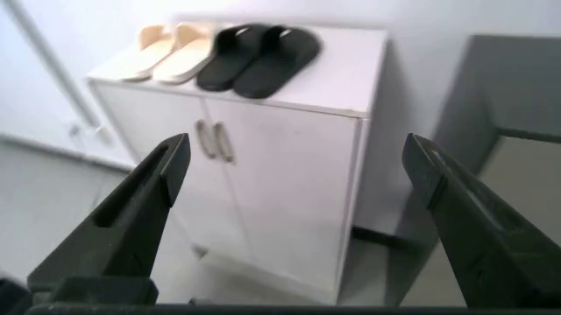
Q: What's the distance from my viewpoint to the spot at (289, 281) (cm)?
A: 104
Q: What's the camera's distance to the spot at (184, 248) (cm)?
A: 114
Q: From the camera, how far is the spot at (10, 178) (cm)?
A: 142
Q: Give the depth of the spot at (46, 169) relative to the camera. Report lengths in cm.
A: 143
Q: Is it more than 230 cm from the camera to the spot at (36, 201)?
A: No.
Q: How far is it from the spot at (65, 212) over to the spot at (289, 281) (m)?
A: 1.06
